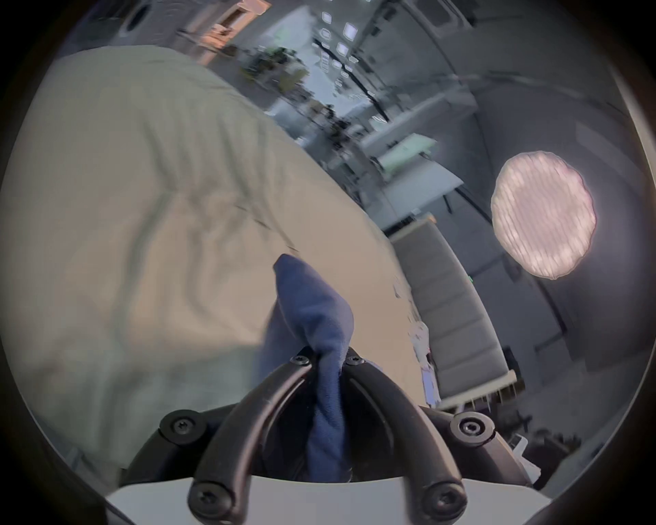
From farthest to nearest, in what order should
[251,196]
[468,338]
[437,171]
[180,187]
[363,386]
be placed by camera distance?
1. [437,171]
2. [468,338]
3. [251,196]
4. [180,187]
5. [363,386]

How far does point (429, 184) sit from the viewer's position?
110.61 inches

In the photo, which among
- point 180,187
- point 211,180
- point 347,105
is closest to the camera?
point 180,187

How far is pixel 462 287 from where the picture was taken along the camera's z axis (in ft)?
2.858

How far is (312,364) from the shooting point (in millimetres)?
89

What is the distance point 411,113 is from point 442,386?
644.7cm

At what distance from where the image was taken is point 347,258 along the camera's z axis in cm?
62.1

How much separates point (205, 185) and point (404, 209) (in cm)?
313.3

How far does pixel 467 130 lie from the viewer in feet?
15.052

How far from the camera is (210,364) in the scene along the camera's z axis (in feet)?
0.538

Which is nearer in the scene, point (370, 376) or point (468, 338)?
point (370, 376)

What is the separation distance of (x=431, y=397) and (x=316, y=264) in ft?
2.391

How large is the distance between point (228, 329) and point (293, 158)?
71.7 centimetres

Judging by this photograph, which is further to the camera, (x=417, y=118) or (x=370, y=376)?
(x=417, y=118)

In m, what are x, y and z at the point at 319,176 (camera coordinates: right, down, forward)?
(-0.043, -0.419, 0.876)

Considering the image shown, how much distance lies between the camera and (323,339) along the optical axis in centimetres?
9.8

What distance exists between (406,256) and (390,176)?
120.30 inches

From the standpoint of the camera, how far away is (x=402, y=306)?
860 mm

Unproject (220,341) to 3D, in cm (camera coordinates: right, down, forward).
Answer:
(-12.3, 8.9, 18.9)

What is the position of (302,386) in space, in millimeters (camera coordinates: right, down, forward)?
(-11, 55, 76)

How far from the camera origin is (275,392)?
0.209 ft

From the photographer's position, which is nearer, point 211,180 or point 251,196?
point 211,180

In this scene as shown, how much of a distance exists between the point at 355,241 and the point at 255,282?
0.555 metres
